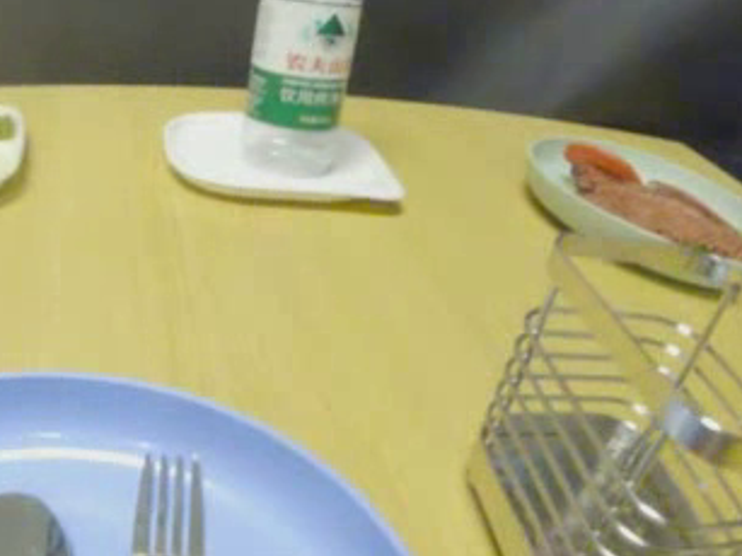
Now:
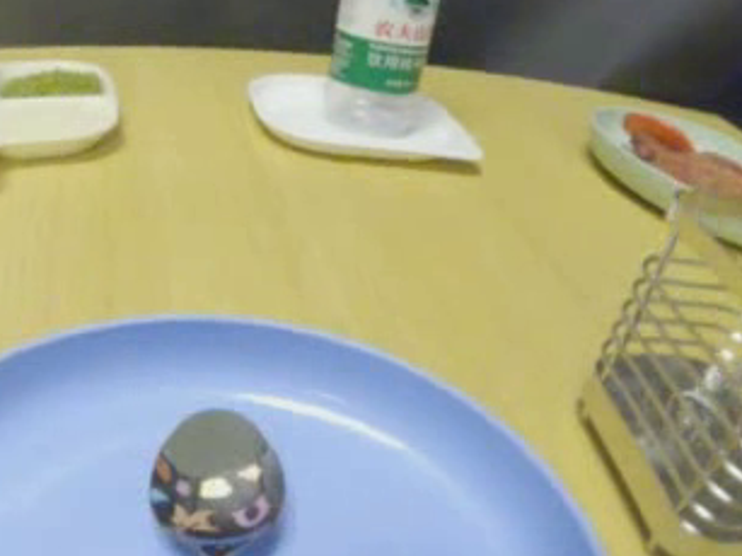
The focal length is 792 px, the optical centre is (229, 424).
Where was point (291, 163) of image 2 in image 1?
[197, 207]
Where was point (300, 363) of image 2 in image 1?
[155, 423]
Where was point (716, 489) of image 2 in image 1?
[610, 555]
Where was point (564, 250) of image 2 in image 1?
[480, 294]
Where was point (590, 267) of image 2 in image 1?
[505, 309]
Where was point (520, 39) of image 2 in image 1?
[465, 68]
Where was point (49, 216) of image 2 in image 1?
out of view
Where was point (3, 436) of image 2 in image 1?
out of view
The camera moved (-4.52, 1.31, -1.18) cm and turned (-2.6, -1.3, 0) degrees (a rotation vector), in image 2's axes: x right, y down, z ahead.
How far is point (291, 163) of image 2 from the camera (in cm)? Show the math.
Same point in image 1: (197, 207)
Lens distortion: too large to triangulate
Estimated depth ≈ 44.2 cm
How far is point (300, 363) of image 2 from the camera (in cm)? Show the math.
Same point in image 1: (155, 423)
Lens distortion: too large to triangulate
Estimated depth ≈ 25.8 cm
